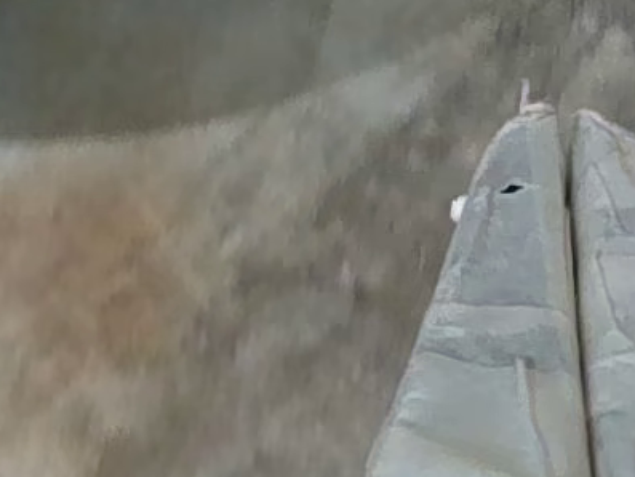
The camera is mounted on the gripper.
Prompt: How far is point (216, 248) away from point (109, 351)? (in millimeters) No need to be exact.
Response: 94 millimetres

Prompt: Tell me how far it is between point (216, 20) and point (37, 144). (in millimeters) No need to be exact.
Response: 151 millimetres

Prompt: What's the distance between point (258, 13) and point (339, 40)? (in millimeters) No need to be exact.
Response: 63 millimetres

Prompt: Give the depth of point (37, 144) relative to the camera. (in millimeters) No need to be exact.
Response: 746 millimetres

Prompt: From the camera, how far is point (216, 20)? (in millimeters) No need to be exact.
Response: 756 millimetres

